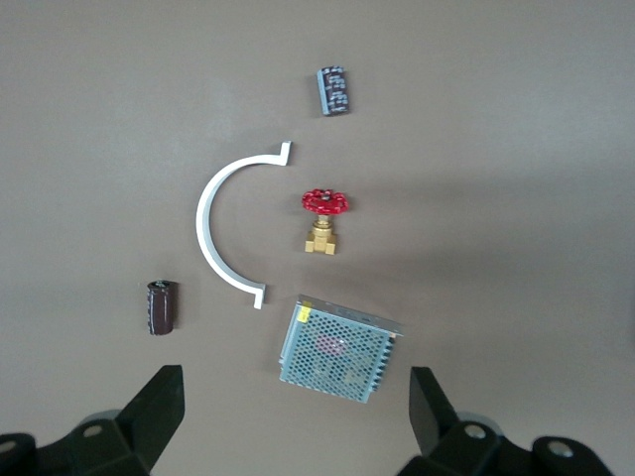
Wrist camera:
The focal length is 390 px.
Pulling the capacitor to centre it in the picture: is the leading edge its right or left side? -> right
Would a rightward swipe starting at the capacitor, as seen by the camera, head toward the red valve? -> yes
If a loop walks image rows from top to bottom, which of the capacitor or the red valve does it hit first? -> the red valve
